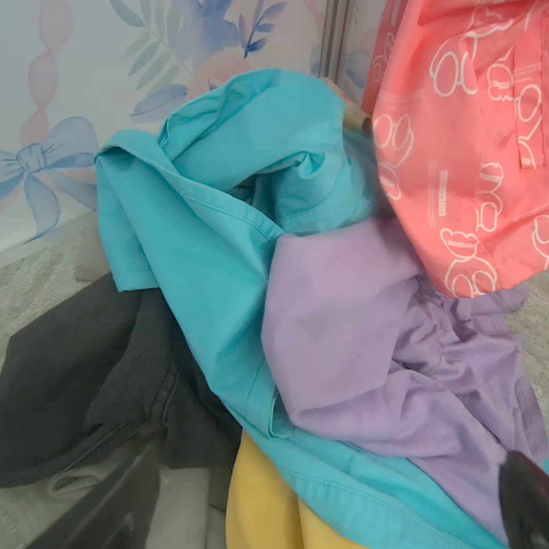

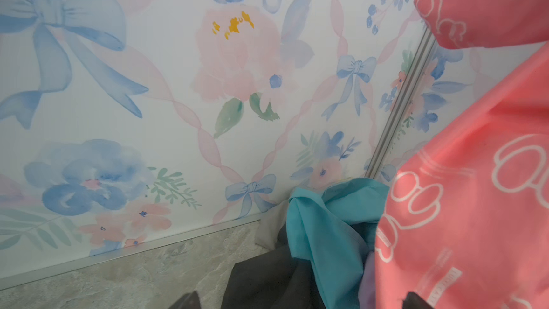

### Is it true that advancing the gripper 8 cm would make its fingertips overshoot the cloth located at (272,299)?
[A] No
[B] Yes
[A] No

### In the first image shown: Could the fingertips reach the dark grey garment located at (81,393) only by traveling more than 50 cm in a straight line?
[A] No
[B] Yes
[A] No

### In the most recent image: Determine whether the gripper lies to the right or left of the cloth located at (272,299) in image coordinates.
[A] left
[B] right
[B] right

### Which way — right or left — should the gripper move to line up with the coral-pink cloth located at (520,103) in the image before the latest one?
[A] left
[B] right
[B] right

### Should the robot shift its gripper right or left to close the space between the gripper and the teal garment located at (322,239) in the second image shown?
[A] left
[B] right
[B] right

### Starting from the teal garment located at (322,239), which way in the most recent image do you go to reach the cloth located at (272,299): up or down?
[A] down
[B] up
[A] down

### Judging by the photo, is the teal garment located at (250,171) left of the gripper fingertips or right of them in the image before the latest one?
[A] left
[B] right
[A] left

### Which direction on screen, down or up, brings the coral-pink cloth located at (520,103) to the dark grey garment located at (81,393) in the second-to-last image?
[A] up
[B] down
[B] down

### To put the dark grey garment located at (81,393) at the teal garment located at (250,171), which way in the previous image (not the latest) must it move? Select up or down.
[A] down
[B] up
[B] up

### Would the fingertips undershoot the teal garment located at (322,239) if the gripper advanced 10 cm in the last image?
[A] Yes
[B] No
[A] Yes

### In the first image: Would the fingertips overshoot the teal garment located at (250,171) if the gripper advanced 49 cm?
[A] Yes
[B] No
[A] Yes

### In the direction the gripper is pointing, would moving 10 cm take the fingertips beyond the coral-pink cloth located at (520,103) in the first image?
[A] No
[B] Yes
[A] No

